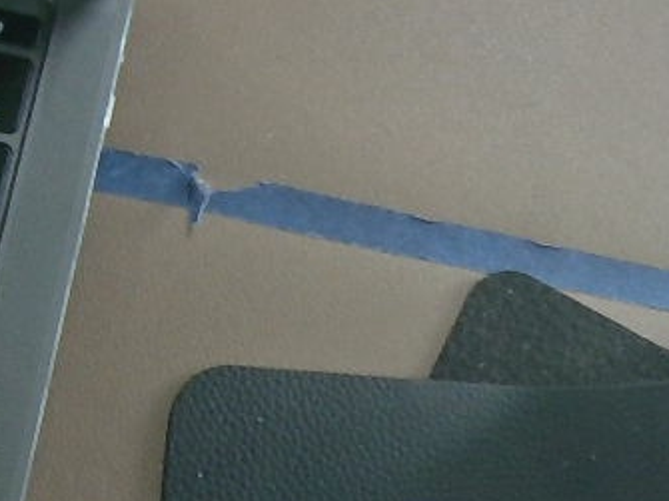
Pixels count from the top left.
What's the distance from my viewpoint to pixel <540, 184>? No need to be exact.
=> 0.21 m
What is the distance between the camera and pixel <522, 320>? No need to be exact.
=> 0.20 m
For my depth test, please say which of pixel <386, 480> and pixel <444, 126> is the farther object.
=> pixel <444, 126>
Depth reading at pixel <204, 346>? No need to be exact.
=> 0.19 m
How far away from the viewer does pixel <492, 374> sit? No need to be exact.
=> 0.20 m
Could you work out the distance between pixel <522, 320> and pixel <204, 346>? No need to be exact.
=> 0.07 m
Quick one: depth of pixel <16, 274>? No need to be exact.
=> 0.18 m
